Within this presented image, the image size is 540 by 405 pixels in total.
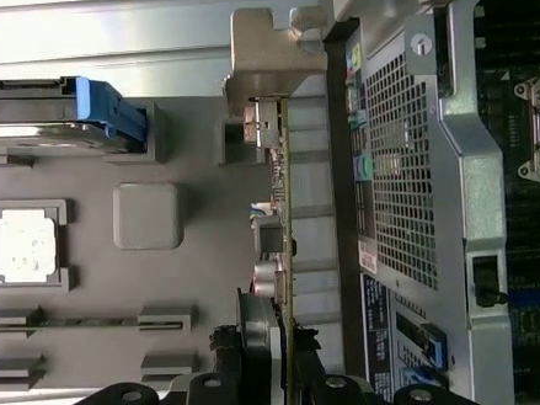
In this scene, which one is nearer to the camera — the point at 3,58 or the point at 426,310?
the point at 426,310

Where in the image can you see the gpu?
(278, 212)

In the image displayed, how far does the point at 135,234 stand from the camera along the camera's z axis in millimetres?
203

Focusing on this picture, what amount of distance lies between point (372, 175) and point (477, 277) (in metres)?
0.12

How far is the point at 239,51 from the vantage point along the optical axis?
12.6 centimetres

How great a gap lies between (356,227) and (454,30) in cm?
16.4

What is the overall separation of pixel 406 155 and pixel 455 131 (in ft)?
0.14

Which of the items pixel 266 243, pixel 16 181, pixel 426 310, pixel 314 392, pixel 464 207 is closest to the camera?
pixel 314 392

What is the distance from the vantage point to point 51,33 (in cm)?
33.7

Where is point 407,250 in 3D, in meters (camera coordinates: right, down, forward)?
(0.070, 0.025, 0.253)

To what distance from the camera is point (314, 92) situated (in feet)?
1.16

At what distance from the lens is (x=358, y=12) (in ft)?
0.94

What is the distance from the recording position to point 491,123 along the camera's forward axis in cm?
34.2

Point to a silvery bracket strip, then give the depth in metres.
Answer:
[262, 56], 0.126 metres

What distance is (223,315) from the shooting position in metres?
0.35

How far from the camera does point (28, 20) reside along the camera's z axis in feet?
1.10

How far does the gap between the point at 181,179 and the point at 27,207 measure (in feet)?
0.35

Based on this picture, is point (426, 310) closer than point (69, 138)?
No

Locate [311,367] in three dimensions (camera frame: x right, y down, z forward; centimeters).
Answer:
(1.1, 4.2, 12.5)
